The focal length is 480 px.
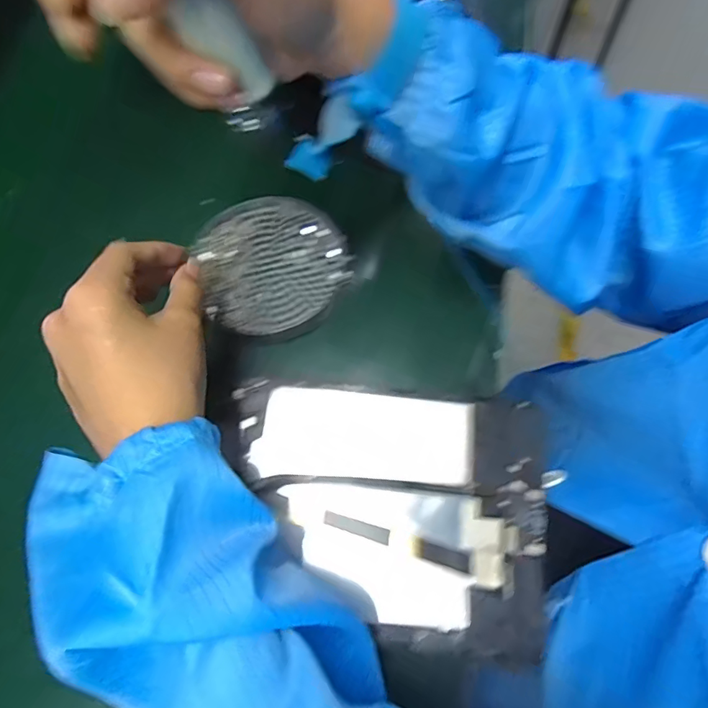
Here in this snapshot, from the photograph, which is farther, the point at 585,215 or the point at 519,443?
the point at 519,443

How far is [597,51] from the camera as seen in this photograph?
1.461 metres

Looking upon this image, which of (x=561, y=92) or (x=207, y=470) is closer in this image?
(x=207, y=470)

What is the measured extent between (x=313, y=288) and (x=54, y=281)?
30.1cm

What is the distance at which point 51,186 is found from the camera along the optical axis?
1.602 ft

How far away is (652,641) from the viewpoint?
229 millimetres

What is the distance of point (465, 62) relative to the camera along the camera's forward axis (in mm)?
230

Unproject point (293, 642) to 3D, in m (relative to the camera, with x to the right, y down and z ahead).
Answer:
(-0.025, 0.120, 0.202)

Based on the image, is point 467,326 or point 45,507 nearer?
point 45,507

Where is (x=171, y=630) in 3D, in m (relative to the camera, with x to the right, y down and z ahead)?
(-0.067, 0.100, 0.176)

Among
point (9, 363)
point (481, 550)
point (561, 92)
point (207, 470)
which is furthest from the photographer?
point (9, 363)

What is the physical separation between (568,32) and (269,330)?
60.46 inches

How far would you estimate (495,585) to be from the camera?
284 millimetres

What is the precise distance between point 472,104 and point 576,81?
7.0 cm

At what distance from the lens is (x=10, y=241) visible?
0.475 m

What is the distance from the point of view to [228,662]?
185 mm

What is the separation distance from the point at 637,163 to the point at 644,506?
18.8 cm

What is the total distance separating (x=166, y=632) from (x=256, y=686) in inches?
1.61

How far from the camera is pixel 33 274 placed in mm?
483

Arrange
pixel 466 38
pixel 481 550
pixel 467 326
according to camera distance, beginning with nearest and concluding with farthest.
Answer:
pixel 466 38
pixel 481 550
pixel 467 326

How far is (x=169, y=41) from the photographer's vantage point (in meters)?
0.193

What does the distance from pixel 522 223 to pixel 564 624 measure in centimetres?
23.9

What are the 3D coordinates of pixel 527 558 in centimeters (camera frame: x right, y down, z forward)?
(10.3, 12.1, 28.8)
